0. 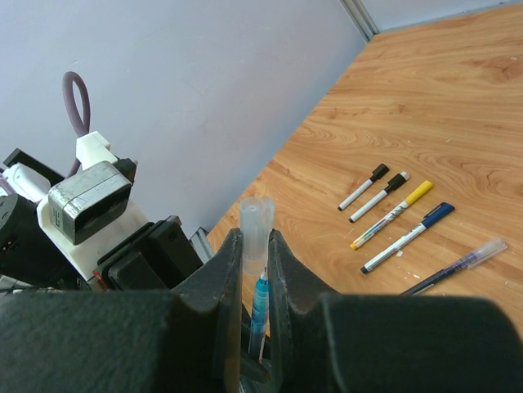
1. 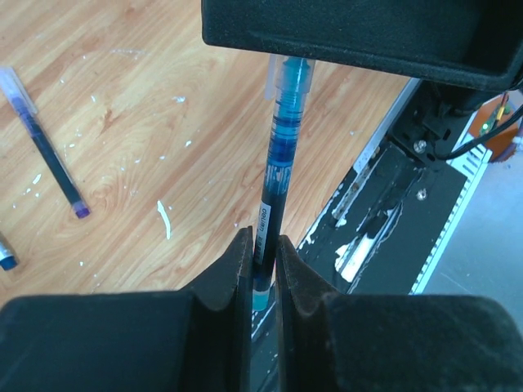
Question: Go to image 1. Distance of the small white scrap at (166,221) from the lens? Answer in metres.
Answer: Maybe 0.274 metres.

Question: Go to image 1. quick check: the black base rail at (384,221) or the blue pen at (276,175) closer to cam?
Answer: the blue pen

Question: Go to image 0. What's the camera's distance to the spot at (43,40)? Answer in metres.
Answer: 0.638 metres, roughly.

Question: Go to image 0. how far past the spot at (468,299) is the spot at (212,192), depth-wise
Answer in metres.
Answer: I'd say 0.834 metres.

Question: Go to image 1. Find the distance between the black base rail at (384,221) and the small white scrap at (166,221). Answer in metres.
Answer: Looks like 0.209 metres.

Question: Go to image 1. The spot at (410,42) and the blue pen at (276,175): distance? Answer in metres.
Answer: ~0.054 metres

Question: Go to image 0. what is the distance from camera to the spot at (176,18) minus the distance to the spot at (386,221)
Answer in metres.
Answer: It's 0.262 metres deeper.

